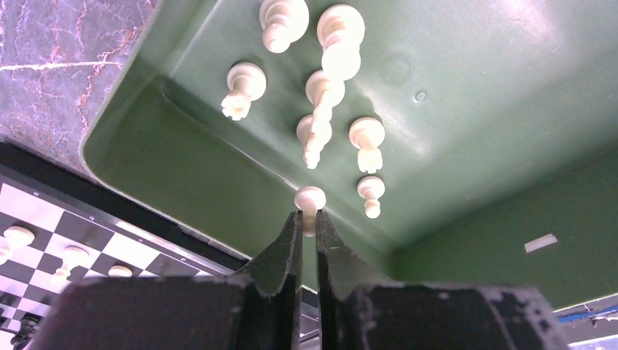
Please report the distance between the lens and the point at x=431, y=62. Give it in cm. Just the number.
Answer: 13.8
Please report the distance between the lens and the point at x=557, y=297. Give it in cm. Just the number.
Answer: 14.6
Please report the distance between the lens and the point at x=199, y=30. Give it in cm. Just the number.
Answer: 13.3
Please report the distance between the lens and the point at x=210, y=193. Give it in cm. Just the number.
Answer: 14.5
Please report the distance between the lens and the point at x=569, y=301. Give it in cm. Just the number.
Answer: 14.1
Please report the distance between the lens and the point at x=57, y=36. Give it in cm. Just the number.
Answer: 13.9
